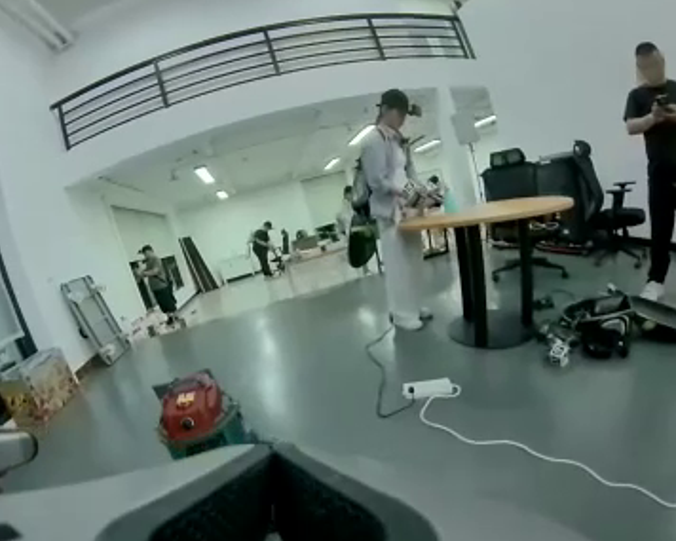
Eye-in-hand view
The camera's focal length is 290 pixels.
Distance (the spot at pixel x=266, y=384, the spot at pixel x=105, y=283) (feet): 10.8
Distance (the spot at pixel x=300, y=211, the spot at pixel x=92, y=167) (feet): 13.4
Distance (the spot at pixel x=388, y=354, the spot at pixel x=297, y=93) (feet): 10.9
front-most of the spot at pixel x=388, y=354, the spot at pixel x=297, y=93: spot at pixel x=388, y=354
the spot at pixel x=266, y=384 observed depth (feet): 5.5
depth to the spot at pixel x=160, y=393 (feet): 3.3
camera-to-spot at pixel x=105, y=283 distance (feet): 10.6
